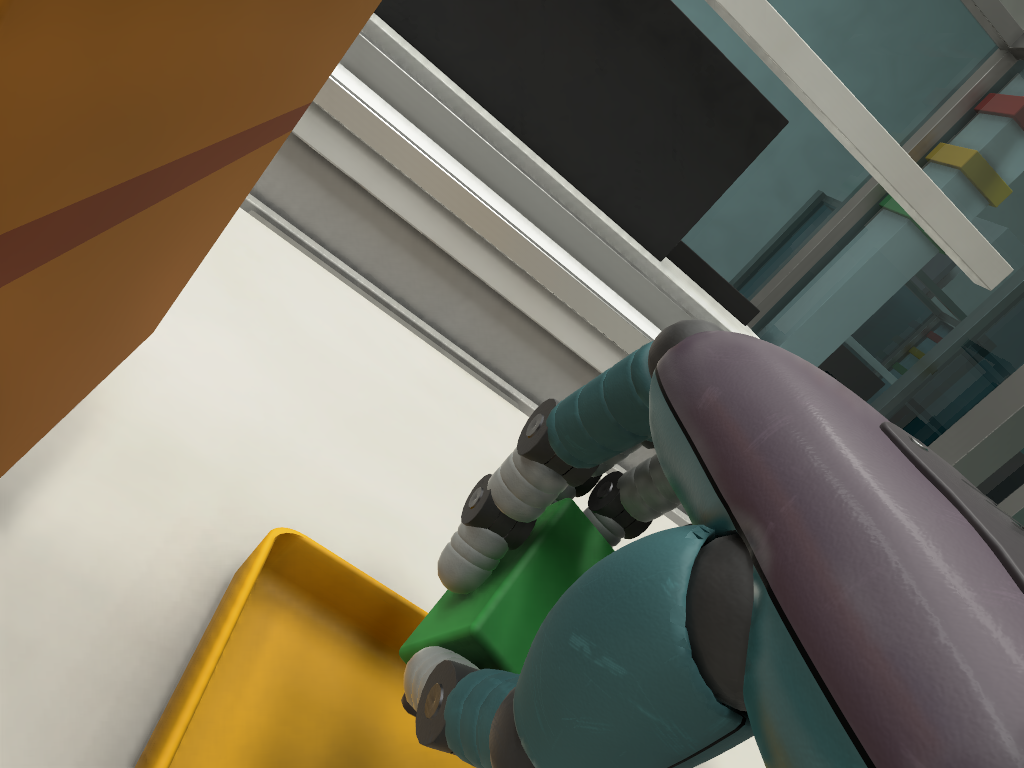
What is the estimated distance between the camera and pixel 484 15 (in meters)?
0.942

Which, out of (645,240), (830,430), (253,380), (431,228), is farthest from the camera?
(645,240)

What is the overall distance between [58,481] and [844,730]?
0.223 m

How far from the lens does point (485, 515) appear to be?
18.2 centimetres

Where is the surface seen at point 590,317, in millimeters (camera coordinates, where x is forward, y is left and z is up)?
(616, -64, 54)

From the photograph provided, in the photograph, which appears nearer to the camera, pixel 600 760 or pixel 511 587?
pixel 600 760

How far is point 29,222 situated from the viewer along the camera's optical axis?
62 millimetres

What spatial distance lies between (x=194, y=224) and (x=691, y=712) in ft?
0.385

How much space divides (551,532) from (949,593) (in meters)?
0.121

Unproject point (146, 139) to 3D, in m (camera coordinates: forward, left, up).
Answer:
(0.076, 0.037, 0.025)

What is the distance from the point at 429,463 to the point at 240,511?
0.451ft

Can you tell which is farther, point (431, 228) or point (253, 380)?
point (431, 228)

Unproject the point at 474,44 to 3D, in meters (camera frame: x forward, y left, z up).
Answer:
(0.955, 0.047, 0.430)

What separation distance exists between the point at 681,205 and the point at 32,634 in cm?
99.2

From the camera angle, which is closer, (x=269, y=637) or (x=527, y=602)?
(x=527, y=602)

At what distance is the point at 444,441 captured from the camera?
42.6 centimetres

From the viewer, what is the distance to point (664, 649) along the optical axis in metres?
0.094

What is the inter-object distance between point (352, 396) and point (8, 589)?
0.213 meters

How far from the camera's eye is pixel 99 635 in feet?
0.636

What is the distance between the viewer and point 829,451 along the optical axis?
0.318 feet

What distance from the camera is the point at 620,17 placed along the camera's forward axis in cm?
95.1

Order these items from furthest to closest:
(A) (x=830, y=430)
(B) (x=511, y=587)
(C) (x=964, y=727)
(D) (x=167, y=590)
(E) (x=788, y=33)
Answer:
(E) (x=788, y=33)
(D) (x=167, y=590)
(B) (x=511, y=587)
(A) (x=830, y=430)
(C) (x=964, y=727)

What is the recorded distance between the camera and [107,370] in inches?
6.55
